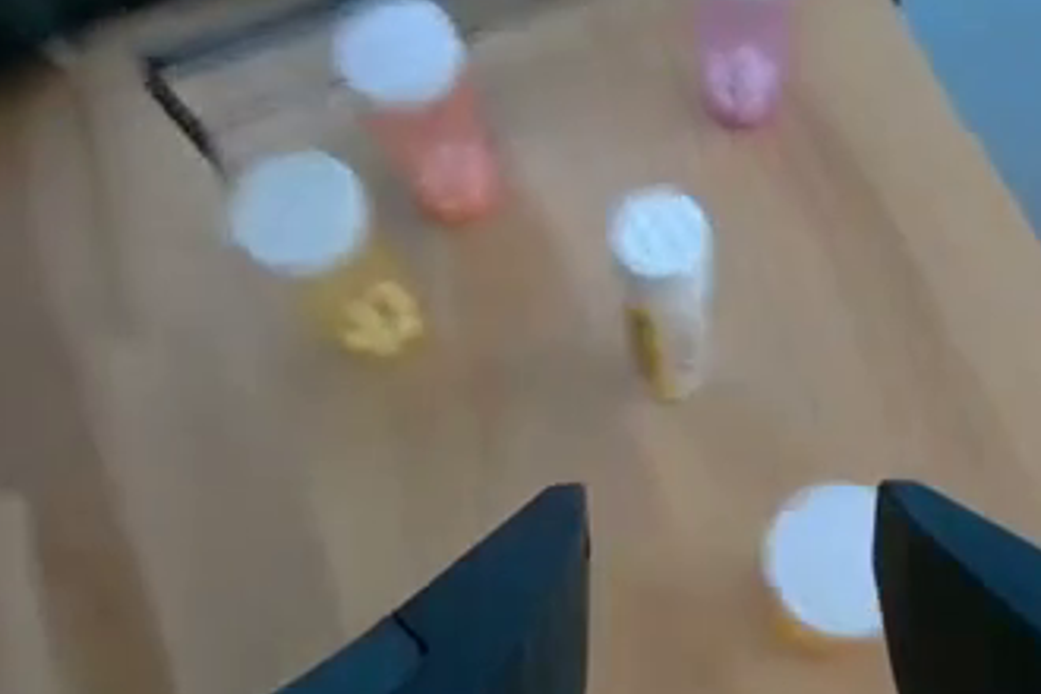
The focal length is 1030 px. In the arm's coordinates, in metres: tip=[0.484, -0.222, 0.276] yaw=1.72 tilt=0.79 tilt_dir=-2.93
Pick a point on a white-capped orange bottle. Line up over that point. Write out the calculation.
White-capped orange bottle: pixel (821, 563)
Going straight down, the gripper lands at: (732, 675)
Error right in the image ≈ 0.015 m
Error up in the image ≈ 0.011 m
Image right, in the arm's axes = (cos(yaw), sin(yaw)) = (cos(1.72), sin(1.72)) = (-0.149, 0.989)
Image up, in the arm's axes = (-sin(yaw), cos(yaw)) = (-0.989, -0.149)
Move = error right × image right + error up × image up = 0.015 × (-0.149, 0.989) + 0.011 × (-0.989, -0.149) = (-0.013, 0.013) m
Goal = tip + move = (0.484, -0.222) + (-0.013, 0.013) = (0.471, -0.209) m
Length of the move = √((-0.013)² + 0.013²) = 0.018 m
Lined up to begin with (within 0.02 m)? 0.018 < 0.02, so yes
